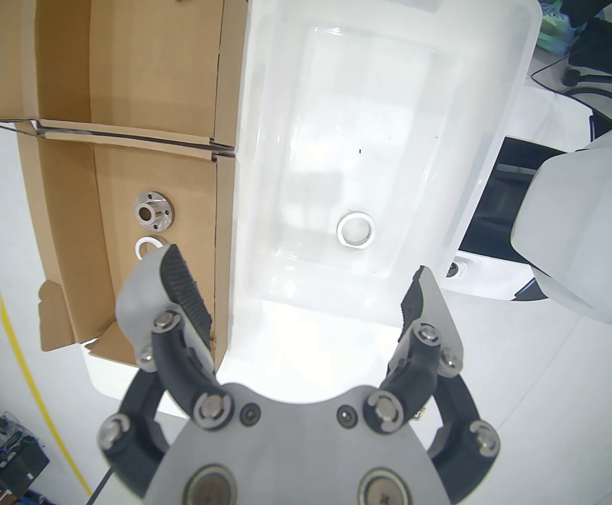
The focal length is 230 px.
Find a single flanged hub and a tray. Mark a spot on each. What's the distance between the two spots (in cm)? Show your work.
Single flanged hub: pixel (154, 214), depth ≈ 29.6 cm
Tray: pixel (478, 143), depth ≈ 25.6 cm
Offset across the image ≈ 40.9 cm
Depth offset = 29.6 − 25.6 = 4.0 cm
Total distance = √(offset across the image² + depth offset²) = √(40.9² + 4.0²) = 41.1 cm
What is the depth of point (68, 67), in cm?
23.7
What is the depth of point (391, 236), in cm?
30.2
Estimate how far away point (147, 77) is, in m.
0.260
